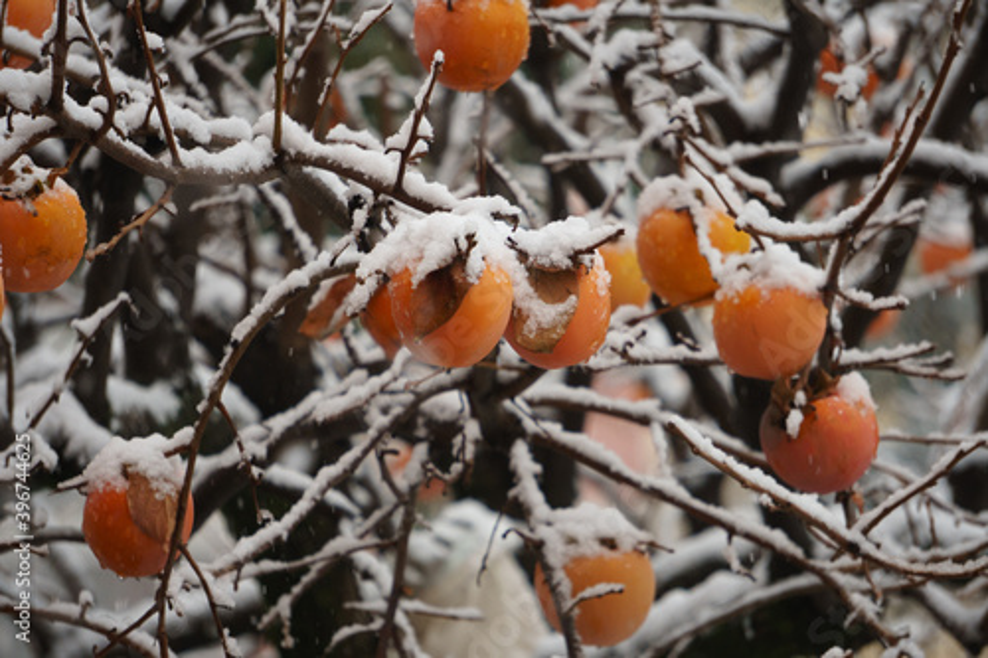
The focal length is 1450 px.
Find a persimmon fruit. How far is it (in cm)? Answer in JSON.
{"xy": [823, 439], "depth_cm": 92.6}
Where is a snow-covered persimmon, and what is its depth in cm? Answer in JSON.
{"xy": [133, 506], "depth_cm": 88.9}
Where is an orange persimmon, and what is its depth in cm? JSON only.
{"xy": [451, 313], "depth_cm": 72.8}
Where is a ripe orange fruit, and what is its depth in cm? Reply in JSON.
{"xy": [769, 315], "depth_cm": 89.1}
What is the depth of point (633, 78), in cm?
120.0
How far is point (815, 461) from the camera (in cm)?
92.7
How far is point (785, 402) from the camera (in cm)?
93.8
